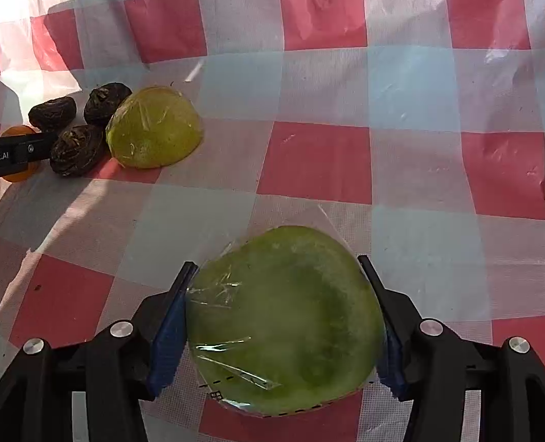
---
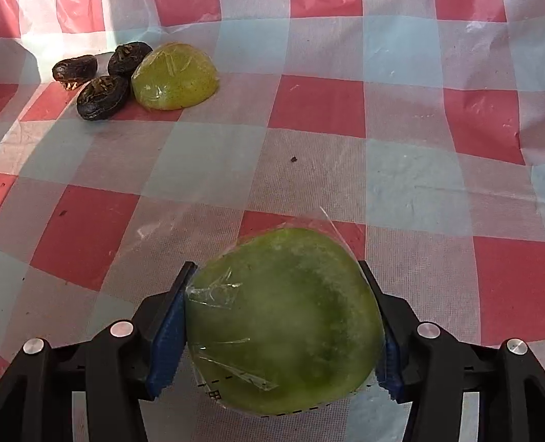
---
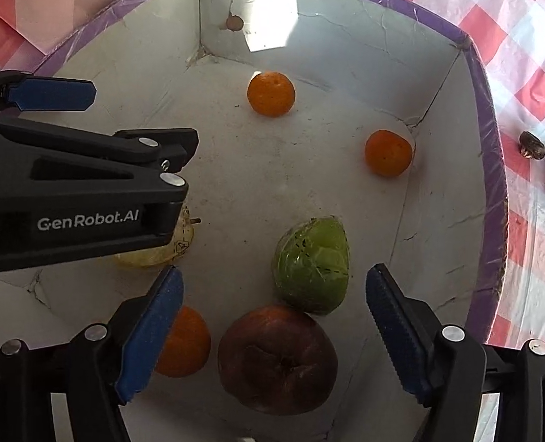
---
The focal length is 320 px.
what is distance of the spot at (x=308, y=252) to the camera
Approximately 164 mm.
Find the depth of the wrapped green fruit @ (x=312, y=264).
Approximately 161 mm.
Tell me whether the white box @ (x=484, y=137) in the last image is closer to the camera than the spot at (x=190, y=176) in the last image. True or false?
True.
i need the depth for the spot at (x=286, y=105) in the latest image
Approximately 257 mm.
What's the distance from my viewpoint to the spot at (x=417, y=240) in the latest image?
Approximately 196 mm.
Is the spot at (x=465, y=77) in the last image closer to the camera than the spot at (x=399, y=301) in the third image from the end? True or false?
False.
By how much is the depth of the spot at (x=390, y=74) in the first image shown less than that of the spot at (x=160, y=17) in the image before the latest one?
45 mm.
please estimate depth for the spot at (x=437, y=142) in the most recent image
Approximately 213 mm.
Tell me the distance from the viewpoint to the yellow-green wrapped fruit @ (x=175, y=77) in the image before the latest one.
Approximately 173 mm.
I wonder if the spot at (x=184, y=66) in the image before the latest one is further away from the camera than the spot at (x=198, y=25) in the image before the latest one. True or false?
False.
